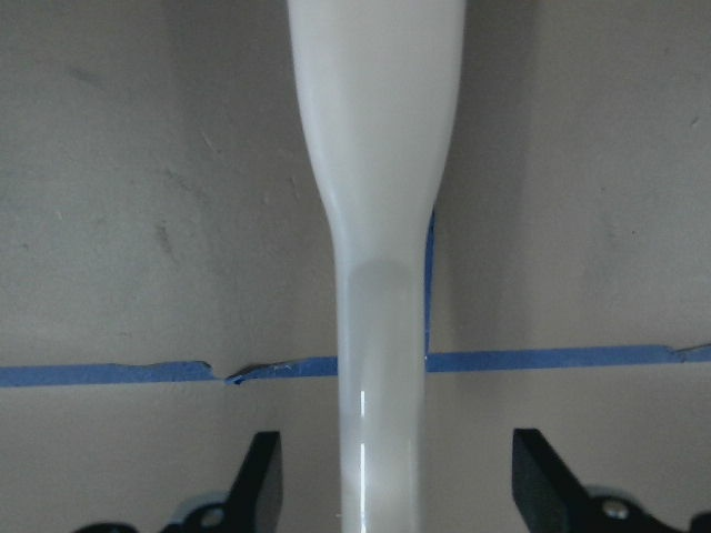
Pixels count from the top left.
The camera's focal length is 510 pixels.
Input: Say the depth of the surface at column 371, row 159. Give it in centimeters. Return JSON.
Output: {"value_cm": 11.8}
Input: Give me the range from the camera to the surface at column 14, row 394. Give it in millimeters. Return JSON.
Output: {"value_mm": 213}
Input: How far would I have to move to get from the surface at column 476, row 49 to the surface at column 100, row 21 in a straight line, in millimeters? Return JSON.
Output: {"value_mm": 114}
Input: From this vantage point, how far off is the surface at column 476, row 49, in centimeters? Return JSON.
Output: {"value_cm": 16.0}
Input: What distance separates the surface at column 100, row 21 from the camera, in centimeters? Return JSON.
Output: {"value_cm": 15.3}
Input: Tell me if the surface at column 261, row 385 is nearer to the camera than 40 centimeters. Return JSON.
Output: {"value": true}
